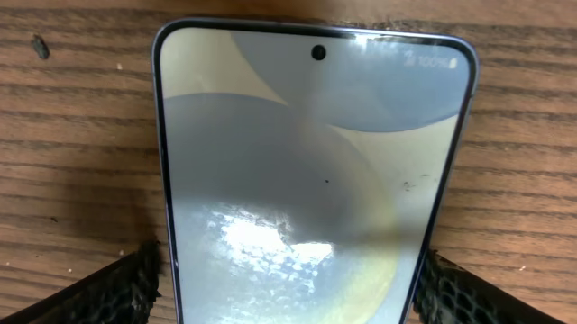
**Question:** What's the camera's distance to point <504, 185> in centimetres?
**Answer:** About 8.7 cm.

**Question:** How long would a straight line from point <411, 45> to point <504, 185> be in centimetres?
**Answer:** About 5.3 cm.

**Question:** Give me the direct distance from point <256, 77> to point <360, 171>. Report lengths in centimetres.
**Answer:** About 3.7 cm.

